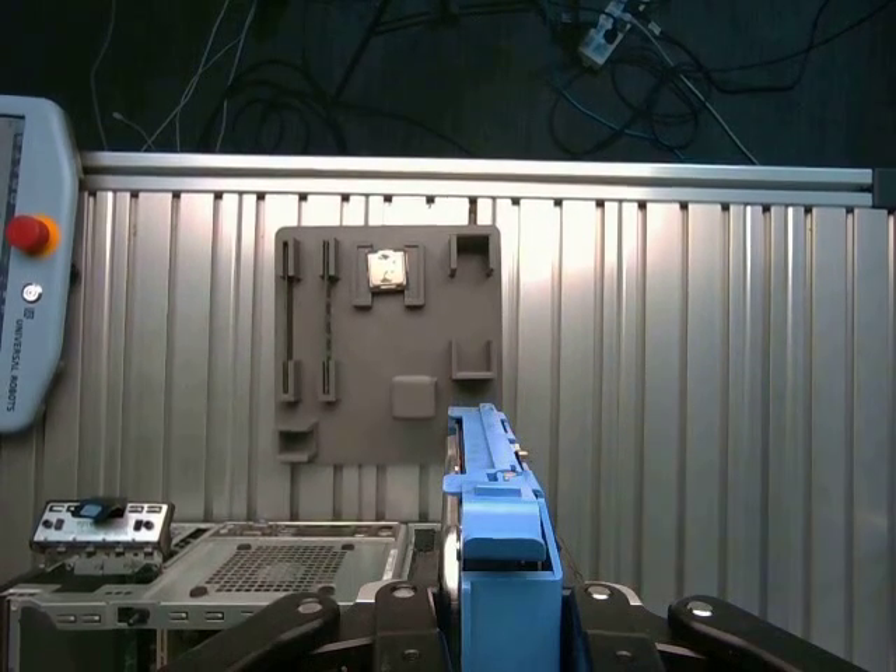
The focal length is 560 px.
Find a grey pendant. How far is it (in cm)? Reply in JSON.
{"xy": [28, 266], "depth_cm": 47.7}
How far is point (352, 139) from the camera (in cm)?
135.8
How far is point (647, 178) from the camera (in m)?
0.521
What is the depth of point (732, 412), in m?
0.515
